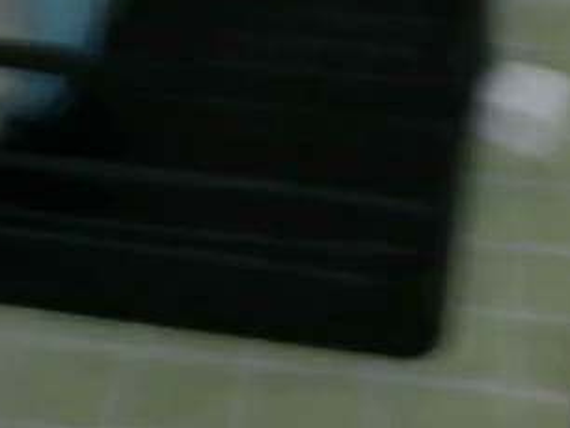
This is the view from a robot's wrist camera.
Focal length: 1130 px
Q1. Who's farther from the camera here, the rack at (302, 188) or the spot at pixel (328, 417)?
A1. The rack at (302, 188)

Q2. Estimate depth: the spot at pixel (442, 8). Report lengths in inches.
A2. 24.1 in

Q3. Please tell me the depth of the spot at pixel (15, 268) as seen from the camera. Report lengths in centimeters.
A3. 45.2 cm

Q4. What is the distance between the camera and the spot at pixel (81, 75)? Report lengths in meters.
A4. 0.383 m

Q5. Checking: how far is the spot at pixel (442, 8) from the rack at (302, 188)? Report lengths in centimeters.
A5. 17.6 cm

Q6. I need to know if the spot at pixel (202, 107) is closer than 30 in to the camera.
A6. Yep

